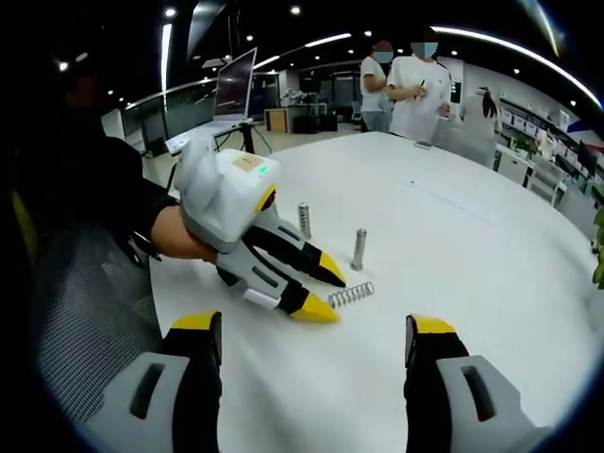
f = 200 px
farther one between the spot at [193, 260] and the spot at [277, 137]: The spot at [277, 137].
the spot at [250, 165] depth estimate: 133 mm.
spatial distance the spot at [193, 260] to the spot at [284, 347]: 200 mm.
